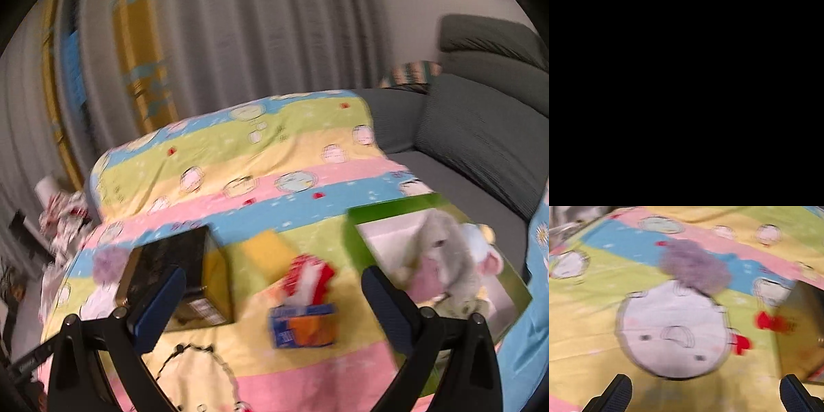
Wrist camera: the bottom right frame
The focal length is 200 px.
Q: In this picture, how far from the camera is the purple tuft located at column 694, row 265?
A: About 28.6 centimeters.
